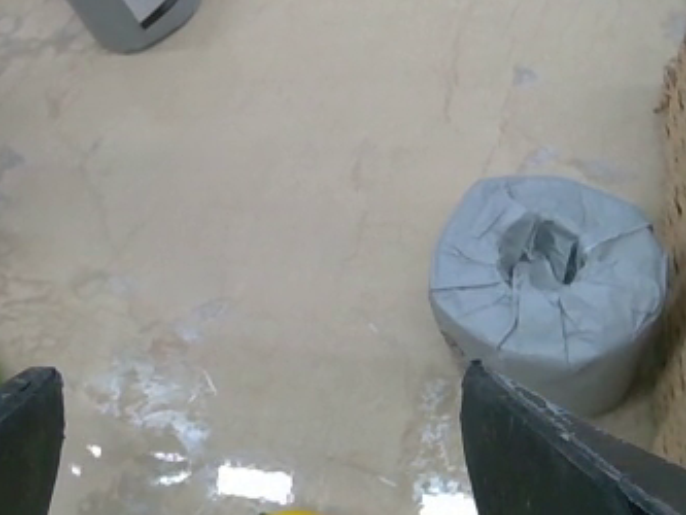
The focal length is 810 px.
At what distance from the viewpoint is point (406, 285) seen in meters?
0.54

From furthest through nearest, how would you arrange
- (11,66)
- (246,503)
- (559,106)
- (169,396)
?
(11,66) > (559,106) > (169,396) > (246,503)

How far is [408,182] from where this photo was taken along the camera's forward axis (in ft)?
1.88

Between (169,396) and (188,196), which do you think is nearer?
(169,396)

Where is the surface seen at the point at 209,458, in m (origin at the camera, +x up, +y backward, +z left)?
(-0.129, -0.512, 0.086)

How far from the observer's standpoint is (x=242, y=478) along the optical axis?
50.2 cm

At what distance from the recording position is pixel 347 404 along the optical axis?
0.51 m

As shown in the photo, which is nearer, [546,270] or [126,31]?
[546,270]

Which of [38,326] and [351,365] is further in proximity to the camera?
[38,326]

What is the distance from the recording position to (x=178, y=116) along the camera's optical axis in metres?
0.64

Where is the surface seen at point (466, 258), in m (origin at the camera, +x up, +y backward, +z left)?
(-0.001, -0.409, -0.060)

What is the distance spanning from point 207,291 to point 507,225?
242mm

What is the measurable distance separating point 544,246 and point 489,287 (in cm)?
4.0

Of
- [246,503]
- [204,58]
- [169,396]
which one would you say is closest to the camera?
[246,503]

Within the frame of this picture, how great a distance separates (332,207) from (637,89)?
219 mm

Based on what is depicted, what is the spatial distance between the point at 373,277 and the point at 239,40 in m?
0.25

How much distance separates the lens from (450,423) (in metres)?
0.49

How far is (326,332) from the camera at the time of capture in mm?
535

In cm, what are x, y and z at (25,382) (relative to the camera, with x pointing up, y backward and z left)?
(-2.0, -12.7, 5.2)

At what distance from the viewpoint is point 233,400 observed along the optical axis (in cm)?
52.6

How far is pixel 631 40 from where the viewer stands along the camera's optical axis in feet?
1.93

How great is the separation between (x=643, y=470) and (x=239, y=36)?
618 mm

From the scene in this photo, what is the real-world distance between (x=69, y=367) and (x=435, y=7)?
15.20 inches
